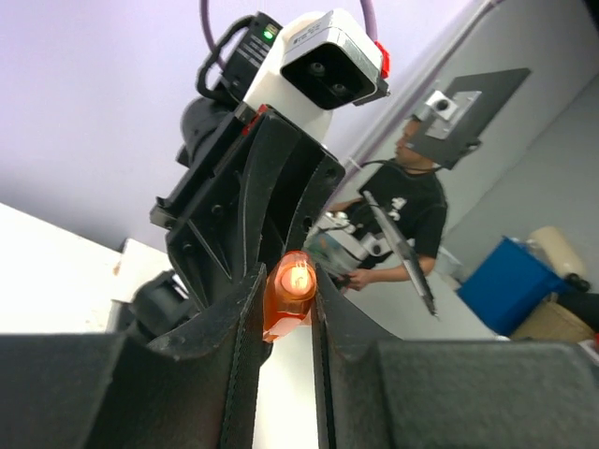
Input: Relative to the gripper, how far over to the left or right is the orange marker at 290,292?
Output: Right 0.3 cm.
